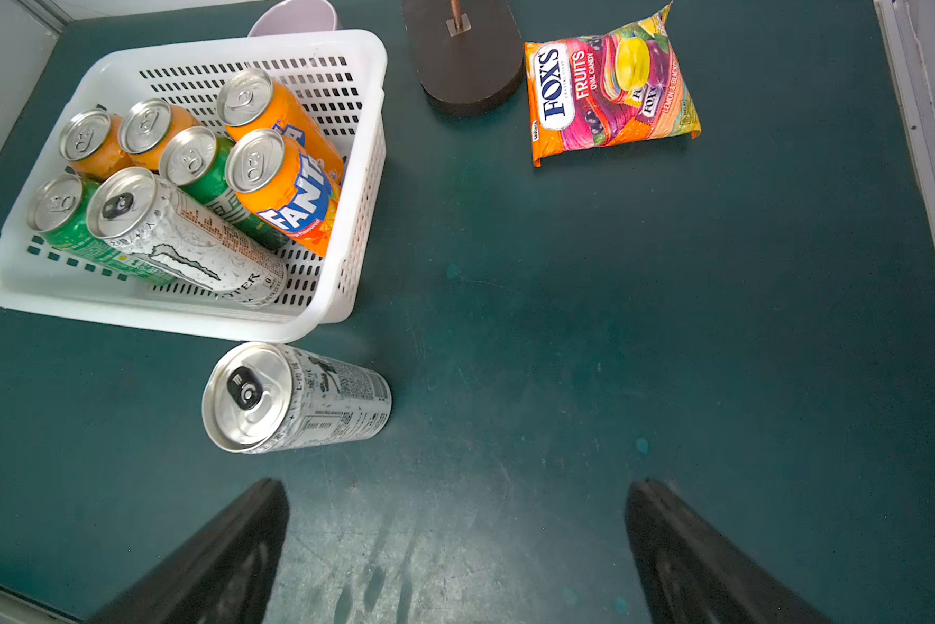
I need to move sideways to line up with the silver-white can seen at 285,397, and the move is 9 cm left.
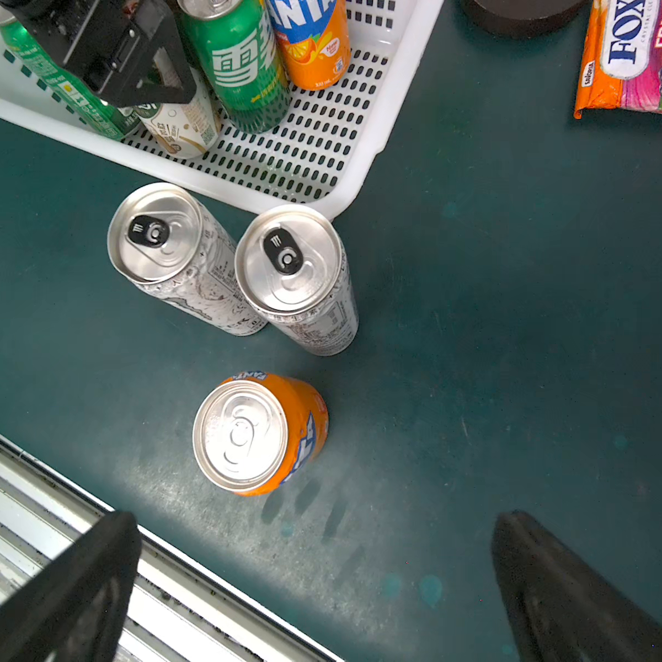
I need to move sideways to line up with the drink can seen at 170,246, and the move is 7 cm left.
